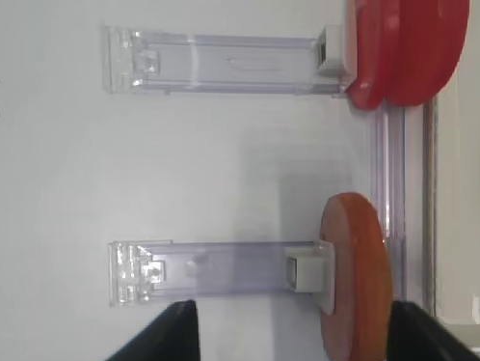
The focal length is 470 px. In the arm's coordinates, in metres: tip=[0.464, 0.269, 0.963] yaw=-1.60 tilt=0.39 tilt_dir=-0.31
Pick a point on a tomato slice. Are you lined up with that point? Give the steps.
Tomato slice: pixel (435, 24)
Where the gripper would land: (257, 254)
Error right in the image ≈ 0.085 m
Error up in the image ≈ 0.121 m
Image right, in the arm's axes = (cos(yaw), sin(yaw)) = (cos(-1.60), sin(-1.60)) = (-0.029, -1.000)
Image up, in the arm's axes = (-sin(yaw), cos(yaw)) = (1.000, -0.029)
Move = error right * image right + error up * image up = 0.085 * (-0.029, -1.000) + 0.121 * (1.000, -0.029) = (0.119, -0.089) m
New position = tip + move = (0.464, 0.269) + (0.119, -0.089) = (0.583, 0.180) m
Length of the move = sqrt(0.119^2 + (-0.089)^2) = 0.149 m
Lined up (within 0.02 m)? 0.149 >= 0.02, so no
